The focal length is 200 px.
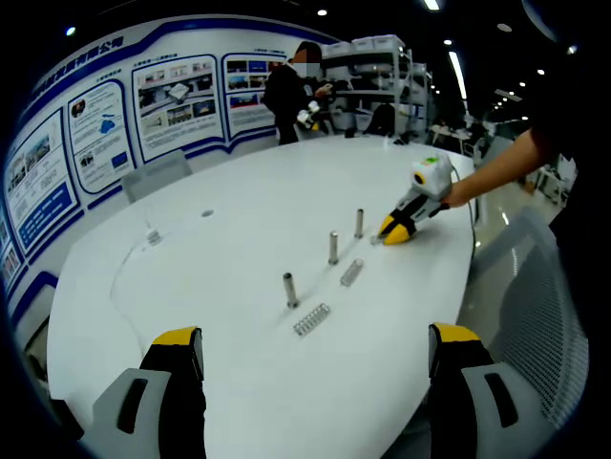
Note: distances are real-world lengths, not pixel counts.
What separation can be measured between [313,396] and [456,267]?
31.5 cm

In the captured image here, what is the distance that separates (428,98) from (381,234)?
3.683 m

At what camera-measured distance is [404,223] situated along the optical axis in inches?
13.68

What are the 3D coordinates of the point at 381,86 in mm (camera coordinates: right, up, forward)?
(755, 1622, 1697)

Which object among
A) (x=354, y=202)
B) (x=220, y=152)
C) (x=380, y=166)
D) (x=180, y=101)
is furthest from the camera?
(x=220, y=152)

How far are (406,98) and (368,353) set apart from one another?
2.944m

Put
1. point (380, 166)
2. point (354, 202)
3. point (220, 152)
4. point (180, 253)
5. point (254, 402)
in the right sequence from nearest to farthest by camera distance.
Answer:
point (254, 402), point (180, 253), point (354, 202), point (380, 166), point (220, 152)

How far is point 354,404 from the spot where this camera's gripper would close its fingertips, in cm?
13.1

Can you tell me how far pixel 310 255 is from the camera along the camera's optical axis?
354 millimetres

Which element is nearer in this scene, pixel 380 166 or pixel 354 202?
pixel 354 202

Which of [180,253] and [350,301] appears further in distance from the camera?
[180,253]

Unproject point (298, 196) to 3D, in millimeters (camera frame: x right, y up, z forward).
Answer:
(-40, 106, 559)

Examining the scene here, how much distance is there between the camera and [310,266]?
33.2 centimetres

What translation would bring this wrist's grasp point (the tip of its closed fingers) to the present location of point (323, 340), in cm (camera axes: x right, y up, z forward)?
(0.9, -7.1, 10.7)

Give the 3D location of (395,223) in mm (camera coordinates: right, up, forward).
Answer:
(163, 22, 374)

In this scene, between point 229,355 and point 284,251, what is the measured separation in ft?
0.678

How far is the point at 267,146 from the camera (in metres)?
2.445

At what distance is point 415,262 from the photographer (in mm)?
322

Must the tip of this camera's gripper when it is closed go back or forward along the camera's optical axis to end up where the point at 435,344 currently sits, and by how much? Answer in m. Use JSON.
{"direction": "back", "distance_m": 0.038}

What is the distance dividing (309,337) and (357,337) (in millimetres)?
59

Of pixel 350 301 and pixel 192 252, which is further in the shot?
pixel 192 252

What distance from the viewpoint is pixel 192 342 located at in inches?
3.01

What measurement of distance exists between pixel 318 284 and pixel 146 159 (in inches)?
83.39

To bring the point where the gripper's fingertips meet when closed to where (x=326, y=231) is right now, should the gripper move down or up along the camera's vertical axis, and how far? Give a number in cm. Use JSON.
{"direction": "up", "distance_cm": 6.4}

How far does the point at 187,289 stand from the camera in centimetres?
29.2

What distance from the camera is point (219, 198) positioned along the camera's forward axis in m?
0.593

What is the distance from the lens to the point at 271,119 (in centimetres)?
229.0
